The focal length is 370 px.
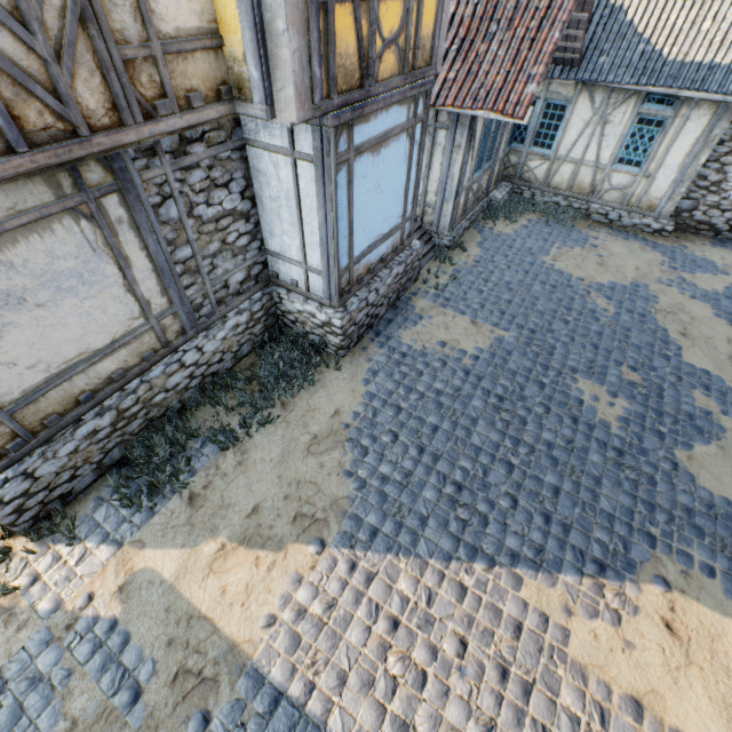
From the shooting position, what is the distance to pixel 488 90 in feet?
24.0

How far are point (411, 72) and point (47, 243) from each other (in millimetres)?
5631

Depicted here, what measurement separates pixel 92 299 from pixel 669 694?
8.02m

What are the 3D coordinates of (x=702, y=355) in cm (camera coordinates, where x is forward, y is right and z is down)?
(759, 699, -23)

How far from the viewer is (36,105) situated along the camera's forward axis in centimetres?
298

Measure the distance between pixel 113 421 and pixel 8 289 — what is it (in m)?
2.16

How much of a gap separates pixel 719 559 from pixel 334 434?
18.4 feet

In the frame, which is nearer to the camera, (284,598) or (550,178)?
(284,598)

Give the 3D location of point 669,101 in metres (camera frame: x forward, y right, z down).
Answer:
(9.35, 7.76, -6.77)

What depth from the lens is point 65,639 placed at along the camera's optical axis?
13.6 feet

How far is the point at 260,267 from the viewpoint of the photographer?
22.4ft

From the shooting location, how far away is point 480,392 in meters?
6.75

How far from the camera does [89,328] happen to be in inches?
183

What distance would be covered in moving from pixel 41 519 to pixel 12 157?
14.8ft

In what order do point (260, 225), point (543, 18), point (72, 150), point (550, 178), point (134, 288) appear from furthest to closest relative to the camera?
point (550, 178) > point (543, 18) > point (260, 225) > point (134, 288) > point (72, 150)

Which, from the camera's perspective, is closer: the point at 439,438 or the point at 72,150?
the point at 72,150

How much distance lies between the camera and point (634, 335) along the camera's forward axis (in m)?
7.95

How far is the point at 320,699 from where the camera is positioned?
3.88 m

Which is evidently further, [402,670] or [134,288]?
[134,288]

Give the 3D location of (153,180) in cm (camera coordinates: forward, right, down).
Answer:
(457, -265, -232)

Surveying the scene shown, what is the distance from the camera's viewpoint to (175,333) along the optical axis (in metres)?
5.80

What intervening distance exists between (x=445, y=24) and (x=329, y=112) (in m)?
3.46

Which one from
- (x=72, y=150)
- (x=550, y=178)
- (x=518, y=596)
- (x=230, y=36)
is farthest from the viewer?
(x=550, y=178)
